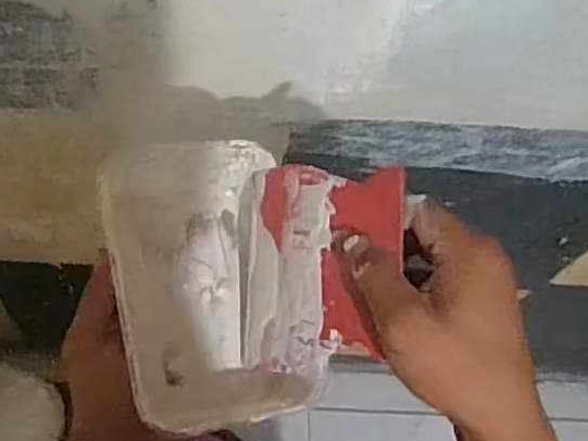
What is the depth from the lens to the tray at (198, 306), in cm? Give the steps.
Edges: (187, 143), (240, 427)
Actual span across the line of sight ≈ 17.8 cm
Apparent span = √((240 − 187)² + (427 − 143)²) = 289 px
Focal length ≈ 720 px
Depth = focal length × actual span / apparent span = 720 × 17.8 / 289 = 44.3 cm
